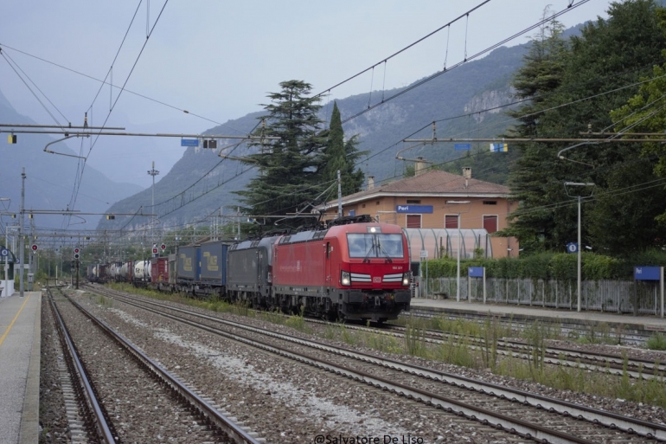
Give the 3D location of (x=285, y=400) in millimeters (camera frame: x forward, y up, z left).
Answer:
(11596, -2550, 675)

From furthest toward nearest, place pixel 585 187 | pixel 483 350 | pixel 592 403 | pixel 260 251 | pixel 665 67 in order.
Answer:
pixel 585 187
pixel 260 251
pixel 665 67
pixel 483 350
pixel 592 403

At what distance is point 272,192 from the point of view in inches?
2209

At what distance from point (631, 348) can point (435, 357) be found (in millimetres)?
5659

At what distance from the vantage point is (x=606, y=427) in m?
9.25

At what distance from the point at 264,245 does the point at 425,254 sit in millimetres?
14129

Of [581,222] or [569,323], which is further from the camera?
[581,222]

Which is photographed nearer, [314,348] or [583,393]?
[583,393]

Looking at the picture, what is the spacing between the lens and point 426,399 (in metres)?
11.3

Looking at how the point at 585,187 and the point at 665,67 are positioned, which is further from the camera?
the point at 585,187

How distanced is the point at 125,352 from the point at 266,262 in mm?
15439

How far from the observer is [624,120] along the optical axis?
31.4m

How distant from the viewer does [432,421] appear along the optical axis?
979 cm

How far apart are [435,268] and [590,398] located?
40.4 m

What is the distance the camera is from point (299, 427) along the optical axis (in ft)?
31.3

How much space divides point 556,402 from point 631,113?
76.8 feet

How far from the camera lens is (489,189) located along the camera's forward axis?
64767mm

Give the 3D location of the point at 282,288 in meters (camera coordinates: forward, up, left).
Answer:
(31.90, -2.62, 1.99)

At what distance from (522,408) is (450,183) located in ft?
182

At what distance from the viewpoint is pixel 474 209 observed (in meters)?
64.8

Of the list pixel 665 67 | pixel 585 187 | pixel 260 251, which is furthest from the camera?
pixel 585 187

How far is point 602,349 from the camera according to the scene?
1837 cm

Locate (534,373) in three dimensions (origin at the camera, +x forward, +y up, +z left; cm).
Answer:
(1286, -240, -320)
